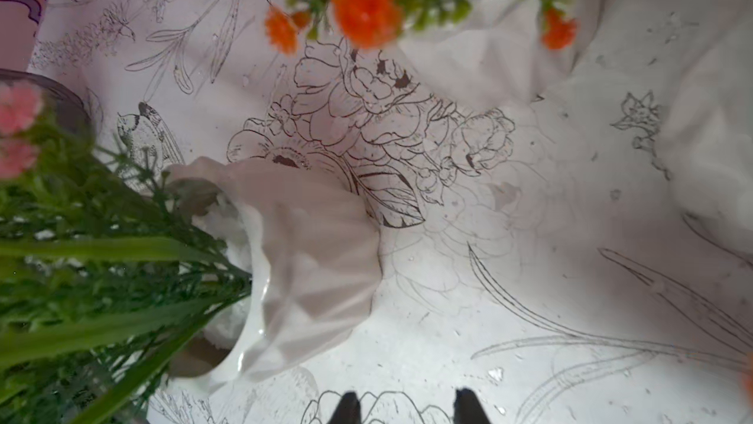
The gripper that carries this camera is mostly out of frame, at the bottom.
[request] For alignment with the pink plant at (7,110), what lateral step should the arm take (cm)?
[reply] 7.8 cm to the left
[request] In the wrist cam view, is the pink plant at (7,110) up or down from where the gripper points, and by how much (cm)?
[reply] 6.6 cm up
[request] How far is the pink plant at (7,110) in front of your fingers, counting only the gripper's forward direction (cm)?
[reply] 1.3 cm
